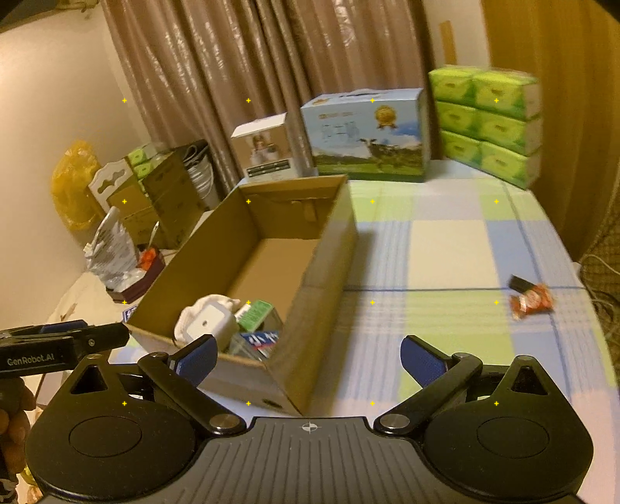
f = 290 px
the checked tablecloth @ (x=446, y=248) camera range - 45.2 cm
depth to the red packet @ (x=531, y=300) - 31.2 cm
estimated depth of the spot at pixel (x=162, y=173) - 120.8 cm
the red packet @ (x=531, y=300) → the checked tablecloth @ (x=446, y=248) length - 17.7 cm
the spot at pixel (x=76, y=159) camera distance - 112.3 cm
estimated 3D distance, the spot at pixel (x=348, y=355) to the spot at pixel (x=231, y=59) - 164.6 cm
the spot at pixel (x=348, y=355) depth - 35.9 cm
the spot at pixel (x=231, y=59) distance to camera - 127.6 cm
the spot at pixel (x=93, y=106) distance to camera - 125.7 cm
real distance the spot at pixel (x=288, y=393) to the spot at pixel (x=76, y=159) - 167.5 cm
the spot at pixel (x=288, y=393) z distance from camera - 26.4 cm
